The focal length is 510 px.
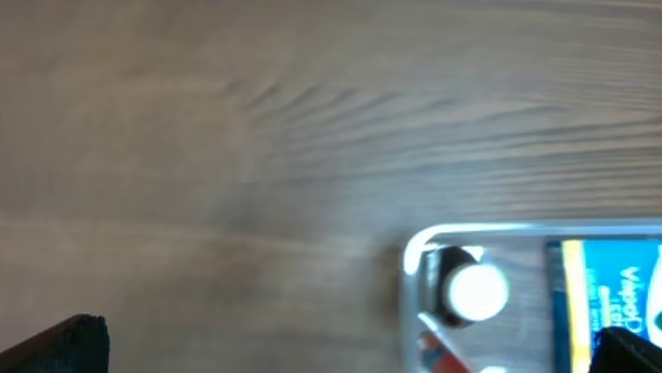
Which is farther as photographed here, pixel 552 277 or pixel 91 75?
pixel 91 75

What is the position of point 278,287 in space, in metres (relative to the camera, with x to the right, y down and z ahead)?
(-0.040, 0.077, 0.391)

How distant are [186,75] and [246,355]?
8.83 inches

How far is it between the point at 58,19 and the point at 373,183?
293 millimetres

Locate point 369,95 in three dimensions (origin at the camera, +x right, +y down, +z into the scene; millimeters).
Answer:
(32, -74, 410)

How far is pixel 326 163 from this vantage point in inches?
15.87

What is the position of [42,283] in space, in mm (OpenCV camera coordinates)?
(-218, 73, 392)

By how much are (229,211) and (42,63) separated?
7.77 inches

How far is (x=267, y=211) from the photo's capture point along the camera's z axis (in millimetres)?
398

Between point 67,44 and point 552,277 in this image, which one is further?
point 67,44

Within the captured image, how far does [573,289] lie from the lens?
0.36m

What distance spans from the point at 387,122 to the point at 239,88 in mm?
123

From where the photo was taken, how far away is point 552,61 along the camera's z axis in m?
0.41

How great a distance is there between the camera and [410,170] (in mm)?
403

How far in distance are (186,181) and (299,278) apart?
0.383ft

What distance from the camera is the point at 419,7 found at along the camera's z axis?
0.42 metres

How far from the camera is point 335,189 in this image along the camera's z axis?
40.0 cm

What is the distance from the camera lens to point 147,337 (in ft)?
1.27

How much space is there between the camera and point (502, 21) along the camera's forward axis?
0.42 meters

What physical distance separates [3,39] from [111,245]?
0.639ft

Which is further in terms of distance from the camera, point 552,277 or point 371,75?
point 371,75
